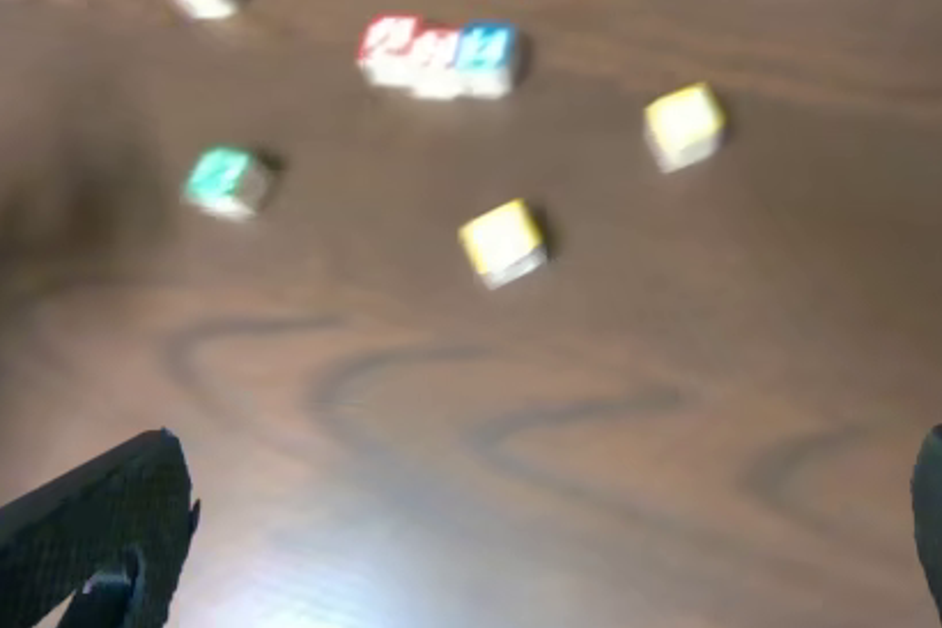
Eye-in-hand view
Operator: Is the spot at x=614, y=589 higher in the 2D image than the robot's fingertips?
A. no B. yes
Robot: A. no
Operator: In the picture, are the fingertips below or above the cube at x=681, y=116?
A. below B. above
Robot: A. below
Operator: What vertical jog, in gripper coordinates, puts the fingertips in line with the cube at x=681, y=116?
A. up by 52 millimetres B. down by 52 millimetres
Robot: B. down by 52 millimetres
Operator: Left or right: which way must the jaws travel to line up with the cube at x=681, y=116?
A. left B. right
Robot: B. right
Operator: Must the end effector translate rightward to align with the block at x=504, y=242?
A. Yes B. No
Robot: B. No
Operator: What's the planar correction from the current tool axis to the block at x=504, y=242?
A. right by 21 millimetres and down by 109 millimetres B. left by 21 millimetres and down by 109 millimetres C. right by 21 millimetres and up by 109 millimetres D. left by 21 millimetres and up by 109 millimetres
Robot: B. left by 21 millimetres and down by 109 millimetres
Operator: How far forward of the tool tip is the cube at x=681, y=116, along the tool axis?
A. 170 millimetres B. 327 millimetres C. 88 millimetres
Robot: B. 327 millimetres
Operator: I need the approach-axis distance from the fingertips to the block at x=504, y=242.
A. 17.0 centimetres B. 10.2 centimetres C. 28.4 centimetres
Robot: C. 28.4 centimetres
